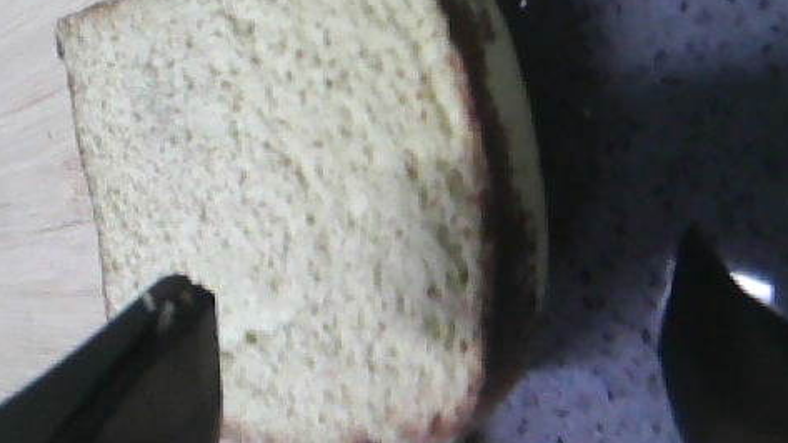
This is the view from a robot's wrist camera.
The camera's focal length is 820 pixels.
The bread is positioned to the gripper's left.
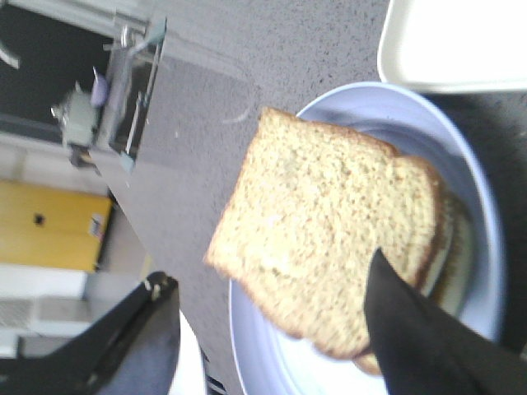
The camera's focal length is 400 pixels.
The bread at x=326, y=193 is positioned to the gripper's right.
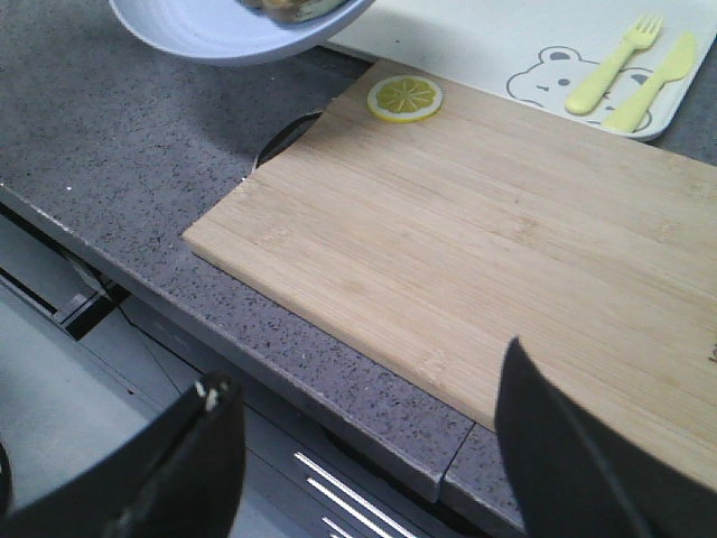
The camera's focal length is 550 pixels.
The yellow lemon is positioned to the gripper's right.
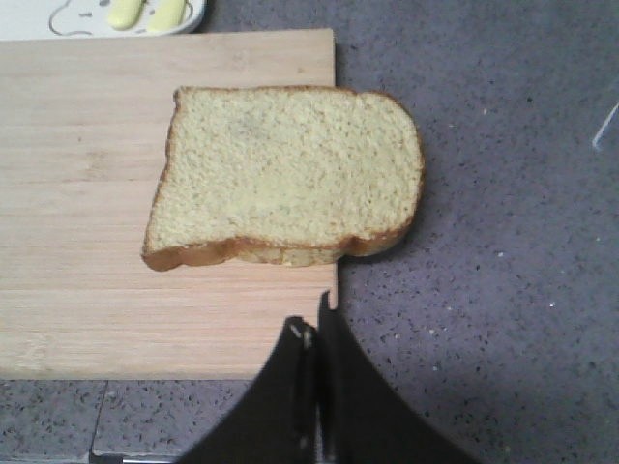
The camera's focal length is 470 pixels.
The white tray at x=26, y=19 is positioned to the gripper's left.
